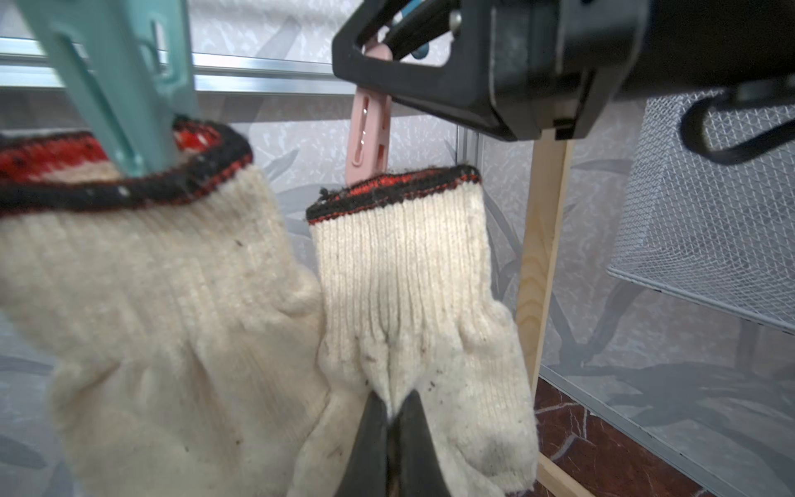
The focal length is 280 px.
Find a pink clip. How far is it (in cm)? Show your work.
Position in the image: (368, 142)
Endpoints: (349, 135), (388, 140)
Apparent size = √((388 − 349)² + (140 − 135)²) = 39 px
Physical size ≈ 1.9 cm
Distance from the camera = focal length × physical size / apparent size = 280 × 1.9 / 39 = 13.6 cm
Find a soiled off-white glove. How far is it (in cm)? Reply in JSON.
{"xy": [155, 283], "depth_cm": 6.6}
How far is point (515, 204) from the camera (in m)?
0.471
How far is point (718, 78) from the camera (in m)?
0.071
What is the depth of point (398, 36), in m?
0.126
